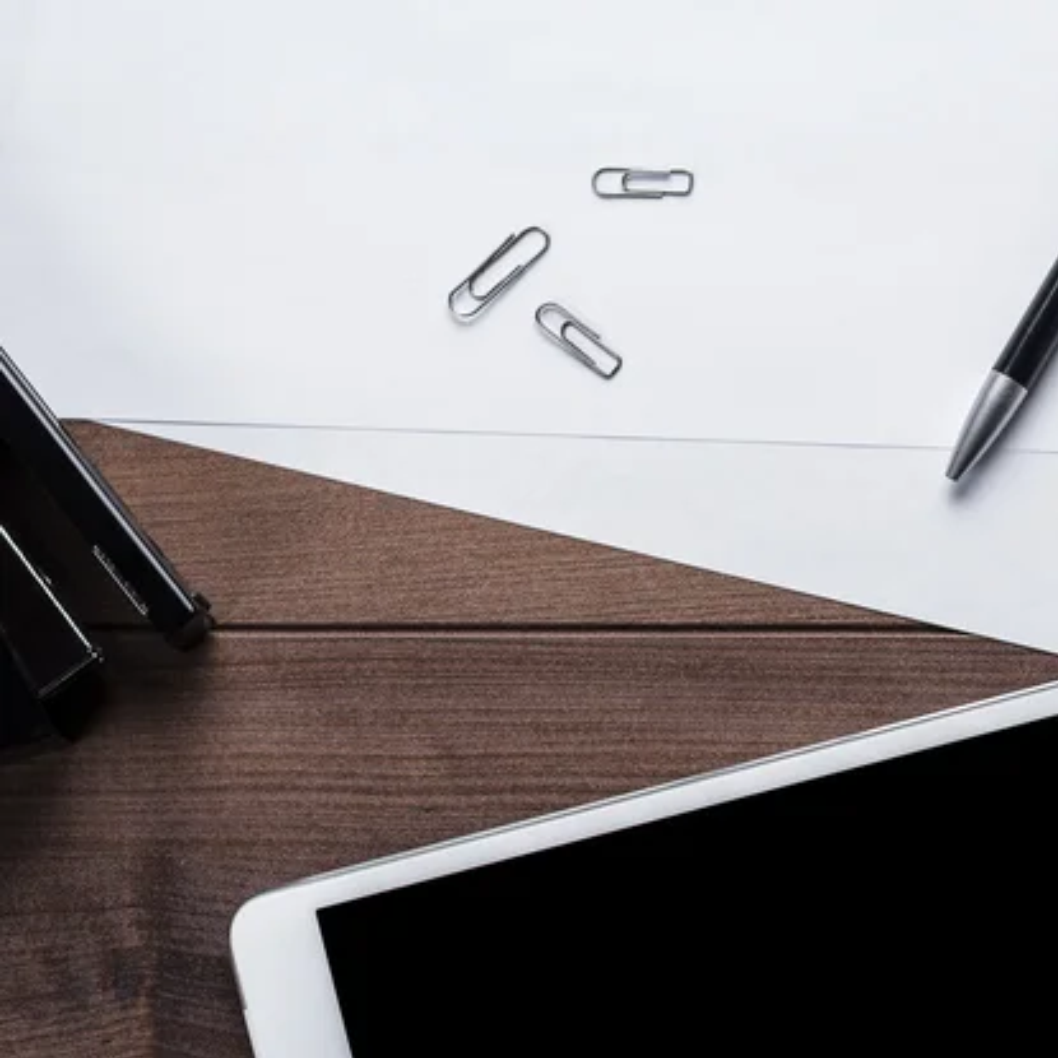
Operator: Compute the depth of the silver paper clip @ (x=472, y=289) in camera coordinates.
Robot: The camera is 59 centimeters from the silver paper clip @ (x=472, y=289).
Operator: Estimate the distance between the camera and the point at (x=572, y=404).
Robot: I'd estimate 59 centimeters.
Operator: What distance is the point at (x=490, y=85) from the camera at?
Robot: Roughly 59 centimeters.
